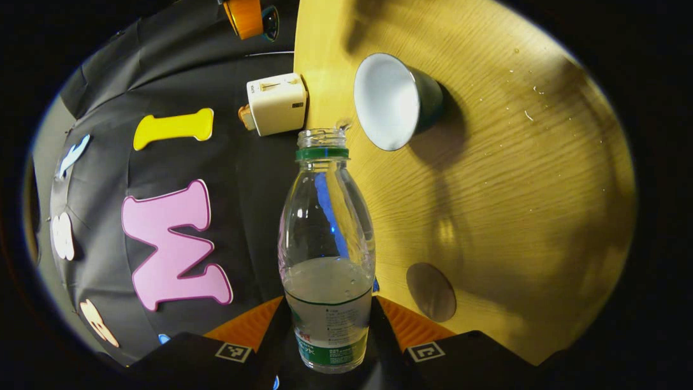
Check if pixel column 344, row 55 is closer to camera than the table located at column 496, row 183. No.
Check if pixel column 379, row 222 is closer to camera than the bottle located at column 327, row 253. No.
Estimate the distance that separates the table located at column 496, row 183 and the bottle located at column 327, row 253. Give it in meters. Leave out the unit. 0.105
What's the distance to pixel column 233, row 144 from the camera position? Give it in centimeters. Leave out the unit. 51.2
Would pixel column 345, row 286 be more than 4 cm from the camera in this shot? Yes.
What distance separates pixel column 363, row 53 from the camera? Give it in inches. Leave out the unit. 7.4
